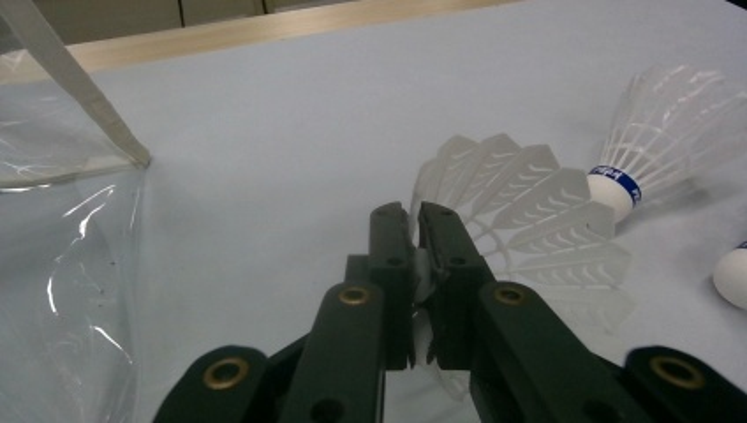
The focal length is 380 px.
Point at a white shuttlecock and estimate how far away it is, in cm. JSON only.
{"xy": [677, 134], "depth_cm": 17.5}
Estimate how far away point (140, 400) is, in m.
0.142
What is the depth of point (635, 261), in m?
0.178
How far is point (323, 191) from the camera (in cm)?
20.8
